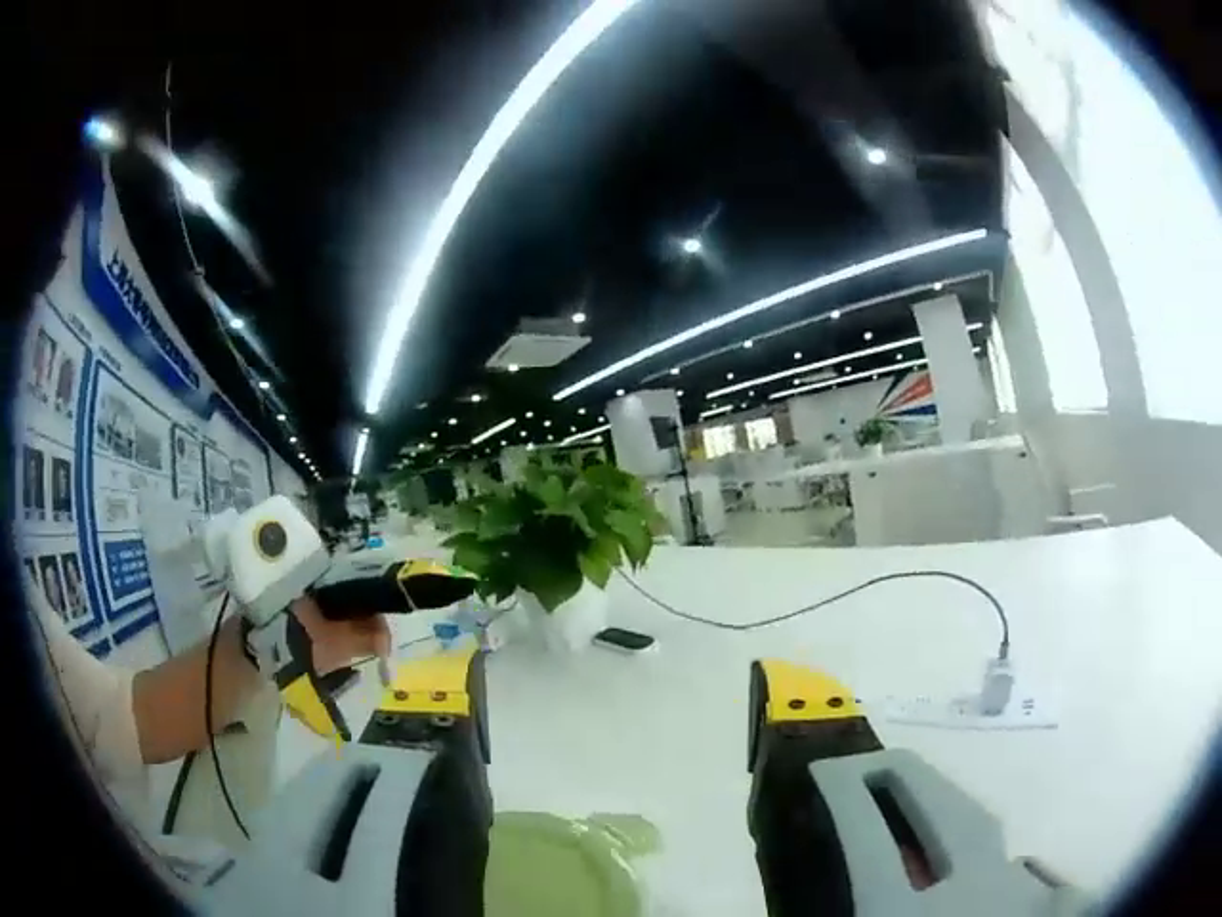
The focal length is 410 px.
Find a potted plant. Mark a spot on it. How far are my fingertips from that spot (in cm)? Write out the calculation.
Where the fingertips would meet: at (668, 636), depth ≈ 12.8 cm
Potted plant: at (545, 535), depth ≈ 57.4 cm
Ahead = object depth - fingertip depth = 57.4 - 12.8 = 44.6 cm
Right of the fingertips ≈ -14.2 cm
Down from the fingertips ≈ 3.9 cm
Total distance = √(ahead² + right² + down²) = √(44.6² + (-14.2)² + 3.9²) = 47.0 cm
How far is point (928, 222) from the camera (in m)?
2.292
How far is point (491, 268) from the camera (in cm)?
281.4
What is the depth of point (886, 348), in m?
4.654
